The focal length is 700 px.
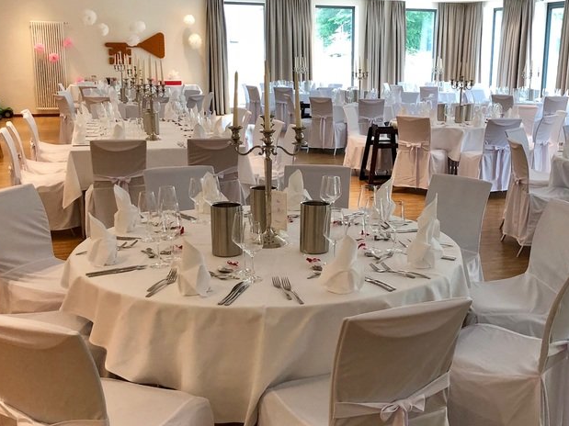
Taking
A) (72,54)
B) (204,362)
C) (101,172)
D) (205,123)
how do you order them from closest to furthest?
1. (204,362)
2. (101,172)
3. (205,123)
4. (72,54)

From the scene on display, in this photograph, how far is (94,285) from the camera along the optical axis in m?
2.69

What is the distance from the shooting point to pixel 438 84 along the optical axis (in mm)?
15293

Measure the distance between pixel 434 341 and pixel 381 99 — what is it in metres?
8.51

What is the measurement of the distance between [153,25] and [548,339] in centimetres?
1714

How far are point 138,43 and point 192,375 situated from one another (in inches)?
660

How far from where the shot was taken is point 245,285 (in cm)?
261

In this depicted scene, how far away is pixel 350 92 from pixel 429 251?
1006 cm

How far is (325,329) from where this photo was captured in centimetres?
246

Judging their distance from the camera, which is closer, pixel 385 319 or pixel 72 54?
pixel 385 319

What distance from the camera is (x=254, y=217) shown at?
3.15 meters

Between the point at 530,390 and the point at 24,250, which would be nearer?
the point at 530,390

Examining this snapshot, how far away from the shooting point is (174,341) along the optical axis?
250 centimetres

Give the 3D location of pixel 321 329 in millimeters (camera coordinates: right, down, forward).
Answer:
(130, 409, 2451)

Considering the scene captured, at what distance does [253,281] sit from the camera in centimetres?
266

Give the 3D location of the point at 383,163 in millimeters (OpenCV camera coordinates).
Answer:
(1369, -677, 9576)

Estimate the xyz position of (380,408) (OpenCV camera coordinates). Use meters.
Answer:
(0.29, 0.58, 2.07)

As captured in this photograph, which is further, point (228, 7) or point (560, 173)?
point (228, 7)

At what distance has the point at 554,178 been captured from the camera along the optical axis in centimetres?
605

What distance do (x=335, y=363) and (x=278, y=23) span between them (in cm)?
1732

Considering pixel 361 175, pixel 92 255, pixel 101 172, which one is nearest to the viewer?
pixel 92 255

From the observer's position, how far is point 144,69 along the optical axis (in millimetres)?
18221

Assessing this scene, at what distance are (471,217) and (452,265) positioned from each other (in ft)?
3.98
